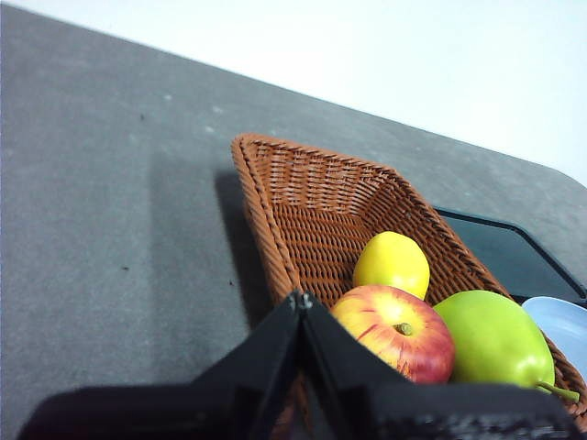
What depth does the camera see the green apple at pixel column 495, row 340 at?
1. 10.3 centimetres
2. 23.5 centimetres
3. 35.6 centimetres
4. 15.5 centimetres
2
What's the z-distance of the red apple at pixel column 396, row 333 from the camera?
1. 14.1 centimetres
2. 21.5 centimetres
2
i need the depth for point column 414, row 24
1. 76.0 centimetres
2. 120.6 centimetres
1
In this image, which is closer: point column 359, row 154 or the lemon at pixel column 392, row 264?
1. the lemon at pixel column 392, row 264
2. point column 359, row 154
1
